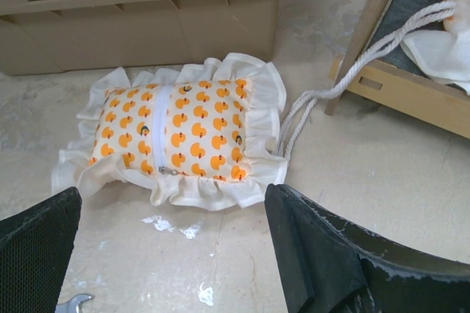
gripper advance to level with the pillow at (178, 127):
173 mm
required lateral move for the white zip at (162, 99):
Left
TCP approach offset of the white zip:
210 mm
lateral gap from the fingertips to the pillow at (178, 127):
Left: 12 mm
